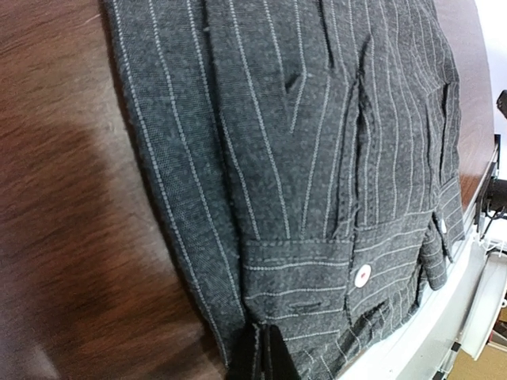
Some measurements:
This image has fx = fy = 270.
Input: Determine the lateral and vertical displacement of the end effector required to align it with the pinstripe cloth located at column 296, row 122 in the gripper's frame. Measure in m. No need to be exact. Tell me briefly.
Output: Move 0.01 m to the right and 0.08 m up.
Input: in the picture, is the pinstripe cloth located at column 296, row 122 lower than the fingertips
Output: No.
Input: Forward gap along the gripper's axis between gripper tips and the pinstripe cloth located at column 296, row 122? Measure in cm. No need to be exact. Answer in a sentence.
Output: Only counting the approach direction, the pinstripe cloth located at column 296, row 122 is forward of the fingertip plane by 2 cm.
